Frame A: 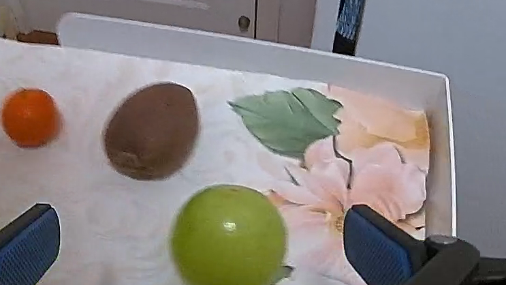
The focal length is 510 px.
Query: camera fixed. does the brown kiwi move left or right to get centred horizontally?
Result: right
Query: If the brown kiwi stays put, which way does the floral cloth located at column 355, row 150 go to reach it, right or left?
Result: left
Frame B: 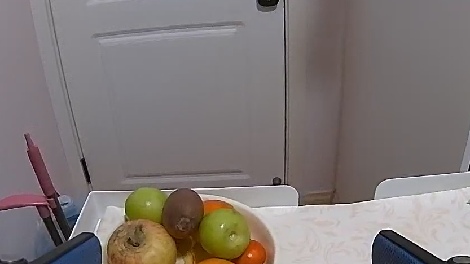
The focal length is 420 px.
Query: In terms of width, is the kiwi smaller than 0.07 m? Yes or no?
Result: yes
